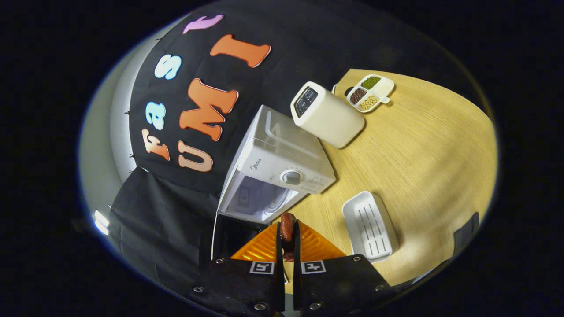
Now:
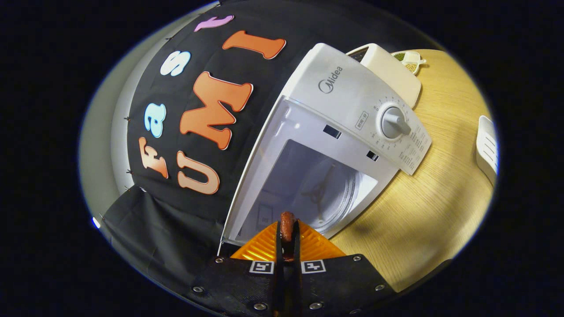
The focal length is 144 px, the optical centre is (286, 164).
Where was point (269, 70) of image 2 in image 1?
[253, 77]
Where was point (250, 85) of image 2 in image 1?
[236, 92]
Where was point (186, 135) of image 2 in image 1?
[184, 129]
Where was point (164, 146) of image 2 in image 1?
[166, 136]
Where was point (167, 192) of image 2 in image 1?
[167, 171]
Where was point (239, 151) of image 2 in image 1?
[227, 142]
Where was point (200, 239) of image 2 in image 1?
[197, 210]
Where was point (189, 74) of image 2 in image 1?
[182, 78]
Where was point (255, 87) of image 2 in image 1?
[240, 94]
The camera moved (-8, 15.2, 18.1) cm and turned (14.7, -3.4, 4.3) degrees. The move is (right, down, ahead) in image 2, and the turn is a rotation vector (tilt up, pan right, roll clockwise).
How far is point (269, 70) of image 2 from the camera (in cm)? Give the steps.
Same point in image 1: (253, 77)
Lens distortion: too large to triangulate
Depth ≈ 46.0 cm
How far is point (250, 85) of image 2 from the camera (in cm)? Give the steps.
Same point in image 1: (236, 92)
Lens distortion: too large to triangulate
Depth ≈ 48.8 cm
